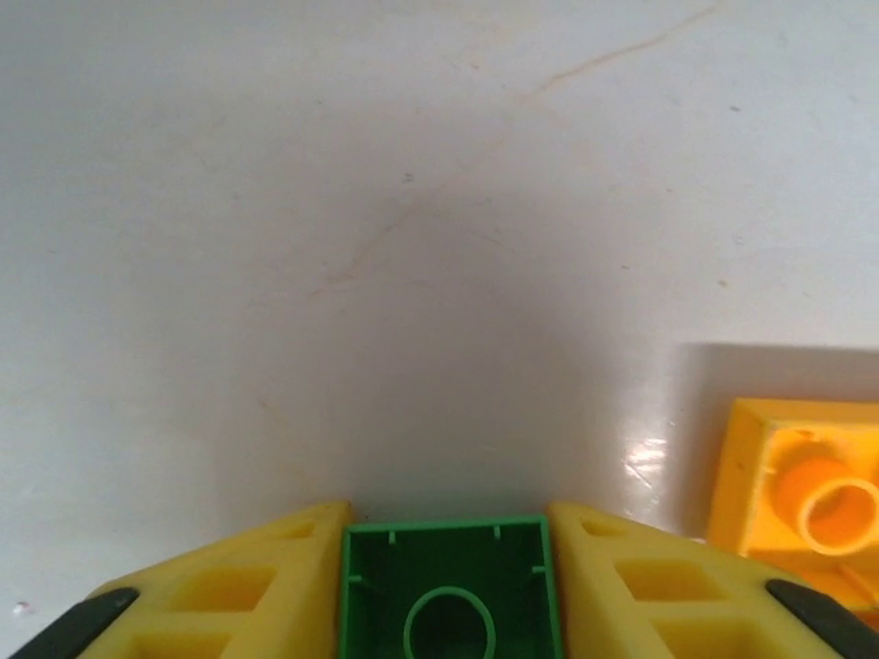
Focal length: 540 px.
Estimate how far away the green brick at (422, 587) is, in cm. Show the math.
Actual size ≈ 3.1 cm
Edge pixels: (342, 587), (554, 587)
Apparent size = 554 - 342 = 212 px
Depth = focal length · actual size / apparent size = 540 · 3.1 / 212 = 7.9 cm
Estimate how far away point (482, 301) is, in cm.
8.2
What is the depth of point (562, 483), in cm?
9.0
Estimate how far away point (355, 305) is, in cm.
8.2
